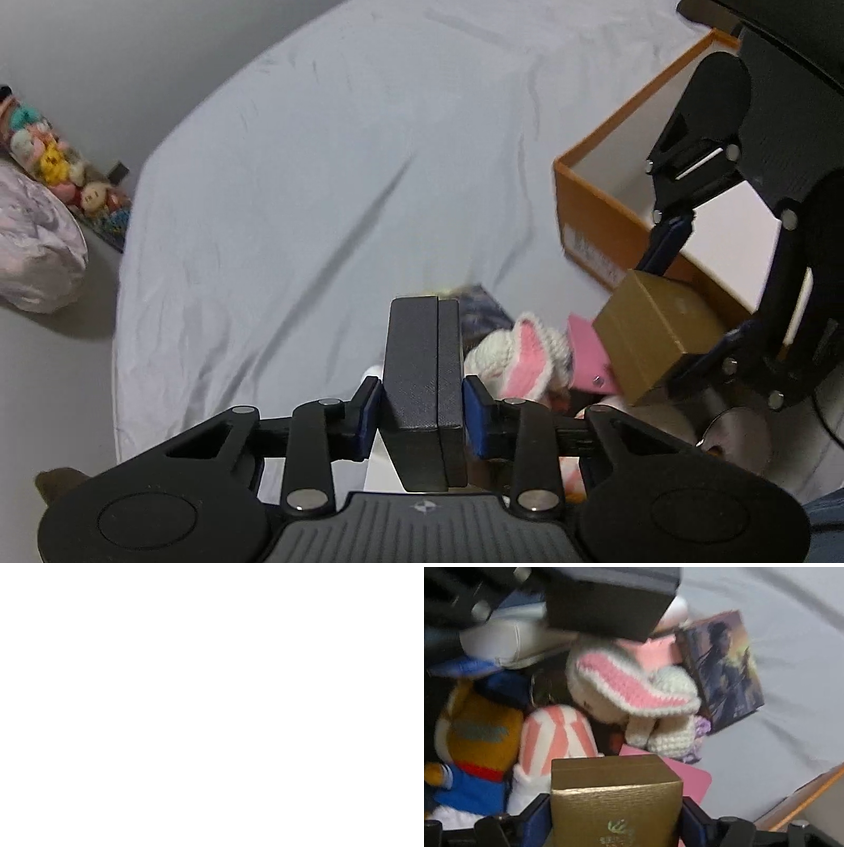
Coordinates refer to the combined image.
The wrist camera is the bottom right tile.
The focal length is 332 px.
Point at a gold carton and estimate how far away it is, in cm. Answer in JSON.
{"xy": [615, 803], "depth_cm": 11.5}
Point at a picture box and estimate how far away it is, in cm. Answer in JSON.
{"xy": [726, 666], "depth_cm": 26.5}
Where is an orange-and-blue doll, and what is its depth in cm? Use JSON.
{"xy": [476, 736], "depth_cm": 19.8}
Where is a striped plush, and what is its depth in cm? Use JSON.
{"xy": [556, 736], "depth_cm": 21.5}
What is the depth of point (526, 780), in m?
0.204
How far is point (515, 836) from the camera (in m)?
0.097
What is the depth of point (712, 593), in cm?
38.6
